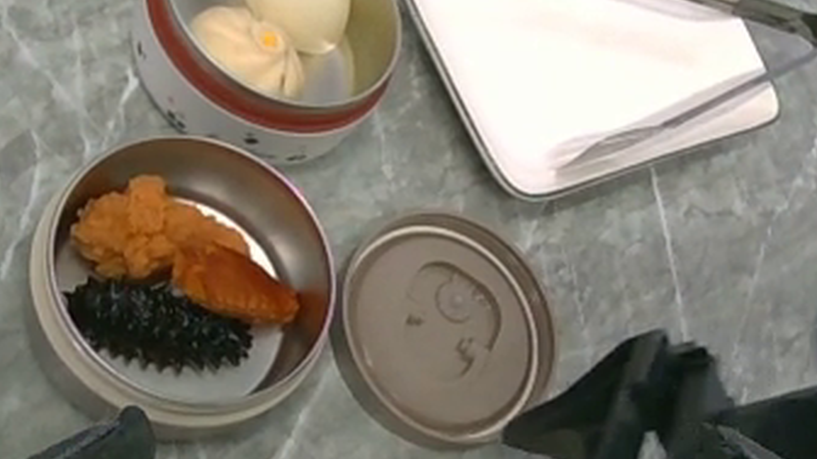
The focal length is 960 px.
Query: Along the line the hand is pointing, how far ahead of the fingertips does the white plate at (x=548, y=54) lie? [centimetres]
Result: Approx. 39.3 centimetres.
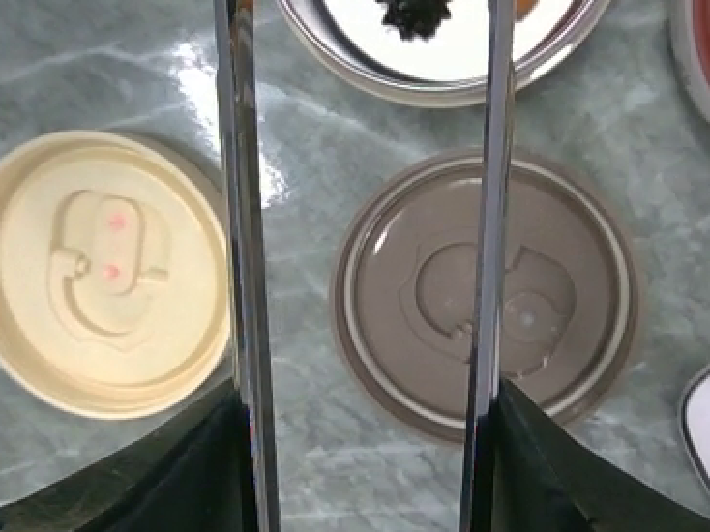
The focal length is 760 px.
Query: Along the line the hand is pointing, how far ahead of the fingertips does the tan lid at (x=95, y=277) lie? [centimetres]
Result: Approx. 12.5 centimetres.
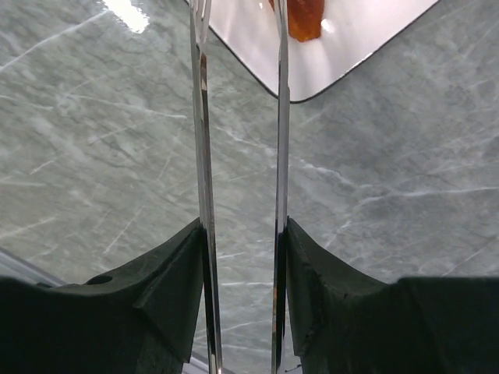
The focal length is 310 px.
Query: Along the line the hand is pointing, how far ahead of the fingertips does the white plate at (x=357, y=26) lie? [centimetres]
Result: Approx. 10.2 centimetres.
